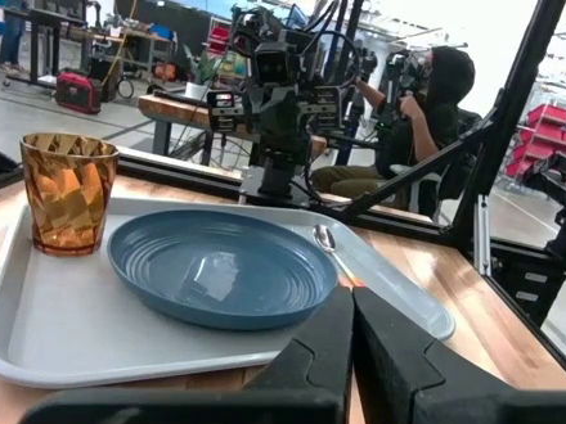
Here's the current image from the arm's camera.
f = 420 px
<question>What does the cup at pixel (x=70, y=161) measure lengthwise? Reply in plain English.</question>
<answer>From one end to the other, the cup at pixel (x=70, y=161) is roughly 5.2 in.</answer>
